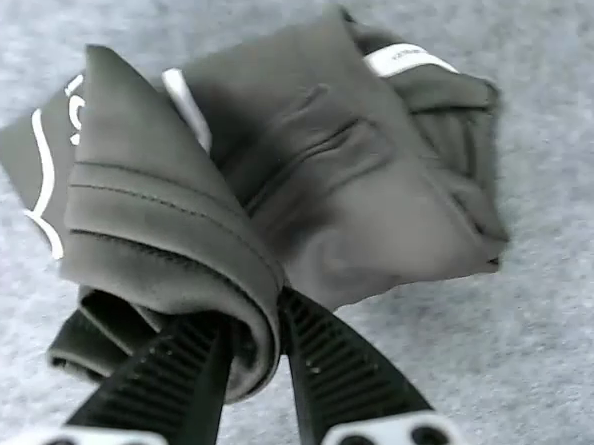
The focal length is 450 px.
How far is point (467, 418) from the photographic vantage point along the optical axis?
0.27m

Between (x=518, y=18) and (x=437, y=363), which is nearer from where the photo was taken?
(x=518, y=18)

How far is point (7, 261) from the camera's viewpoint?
215mm

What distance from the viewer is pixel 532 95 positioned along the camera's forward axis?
200 millimetres

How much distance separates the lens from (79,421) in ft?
0.25

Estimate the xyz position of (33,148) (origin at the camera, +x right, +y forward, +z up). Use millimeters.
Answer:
(-108, 184, 30)

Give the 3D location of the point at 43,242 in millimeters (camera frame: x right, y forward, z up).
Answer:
(-120, 212, -9)

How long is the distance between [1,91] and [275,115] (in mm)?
118

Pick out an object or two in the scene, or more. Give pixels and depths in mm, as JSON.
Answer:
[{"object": "dark shirt", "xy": [350, 197], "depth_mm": 180}]

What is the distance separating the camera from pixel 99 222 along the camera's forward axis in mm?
108

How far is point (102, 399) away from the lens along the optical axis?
8.3 centimetres

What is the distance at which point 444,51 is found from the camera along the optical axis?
19.2cm

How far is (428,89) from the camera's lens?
173 millimetres

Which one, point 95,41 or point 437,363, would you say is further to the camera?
point 437,363

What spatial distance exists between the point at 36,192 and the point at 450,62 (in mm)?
181

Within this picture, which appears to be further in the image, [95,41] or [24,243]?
[24,243]

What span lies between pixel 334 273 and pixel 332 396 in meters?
0.10

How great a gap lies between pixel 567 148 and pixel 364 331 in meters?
0.13
